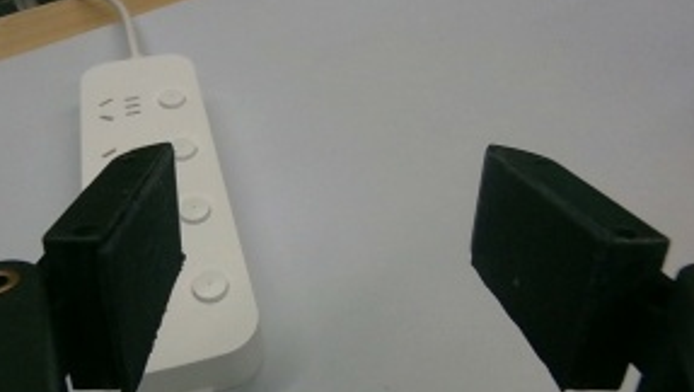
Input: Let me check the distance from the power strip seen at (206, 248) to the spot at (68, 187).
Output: My estimate is 11.0 cm.
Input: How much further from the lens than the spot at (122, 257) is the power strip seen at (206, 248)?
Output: My estimate is 15.1 cm.
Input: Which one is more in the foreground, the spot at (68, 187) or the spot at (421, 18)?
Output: It looks like the spot at (68, 187) is nearer.
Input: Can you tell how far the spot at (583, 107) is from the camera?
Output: 36.8 cm, roughly.
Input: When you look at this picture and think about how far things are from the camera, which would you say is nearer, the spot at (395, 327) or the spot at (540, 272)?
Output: The spot at (540, 272) is nearer.
